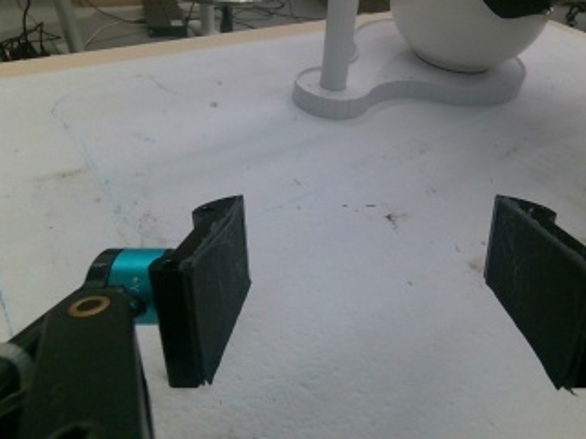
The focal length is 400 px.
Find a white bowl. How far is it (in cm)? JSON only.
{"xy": [453, 32], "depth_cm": 30.7}
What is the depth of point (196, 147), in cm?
24.2
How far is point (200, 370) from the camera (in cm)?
7.7
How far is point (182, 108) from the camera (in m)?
0.272
